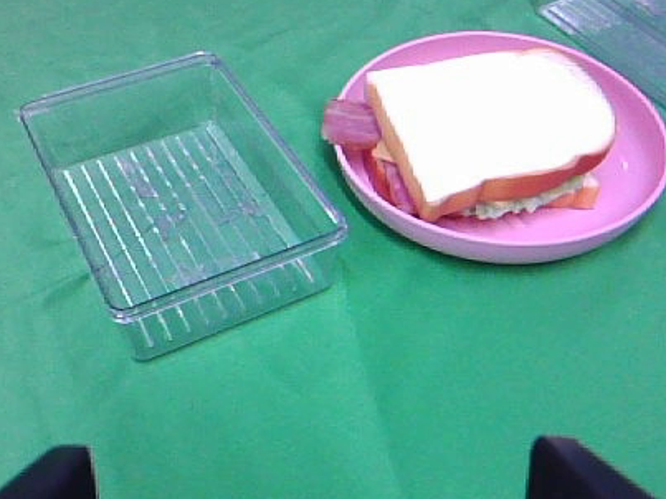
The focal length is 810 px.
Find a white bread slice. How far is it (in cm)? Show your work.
Position in the image: (496, 126)
Endpoints: (387, 149), (603, 96)
Size in the image = sqrt((603 - 387)^2 + (149 - 96)^2) = 222 px
Physical size ≈ 13.7 cm
Distance = focal length * physical size / size in the image = 810 * 13.7 / 222 = 50.0 cm
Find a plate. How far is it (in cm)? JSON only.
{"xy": [635, 171], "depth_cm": 51.7}
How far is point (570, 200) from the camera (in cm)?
50.1
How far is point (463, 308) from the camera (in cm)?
45.9
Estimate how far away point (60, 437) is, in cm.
40.5
